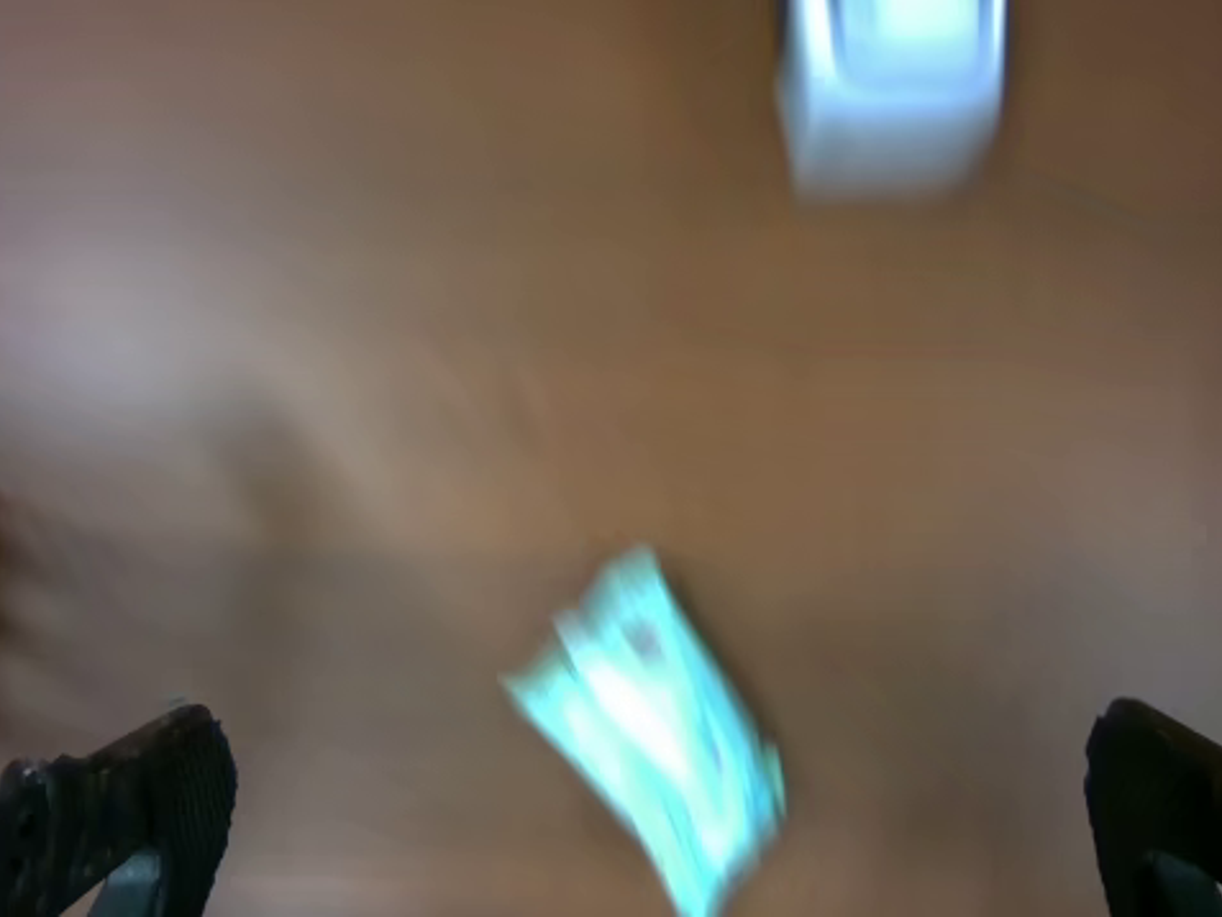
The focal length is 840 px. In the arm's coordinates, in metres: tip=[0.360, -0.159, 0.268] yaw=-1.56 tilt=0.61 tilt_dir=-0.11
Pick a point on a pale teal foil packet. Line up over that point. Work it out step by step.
Pale teal foil packet: at (623, 695)
Going straight down, the gripper lands at: (609, 624)
Offset right in the image: about 0.007 m
Offset up in the image: about -0.028 m
Image right, in the arm's axes = (cos(yaw), sin(yaw)) = (cos(-1.56), sin(-1.56)) = (0.011, -1.000)
Image up, in the arm's axes = (-sin(yaw), cos(yaw)) = (1.000, 0.011)
Move = offset right * image right + offset up * image up = 0.007 * (0.011, -1.000) + (-0.028) * (1.000, 0.011) = (-0.028, -0.007) m
Target = tip + move = (0.360, -0.159) + (-0.028, -0.007) = (0.332, -0.166) m
Distance to move = sqrt((-0.028)^2 + (-0.007)^2) = 0.029 m
Lined up before moving (within 0.02 m)? 0.029 >= 0.02, so no
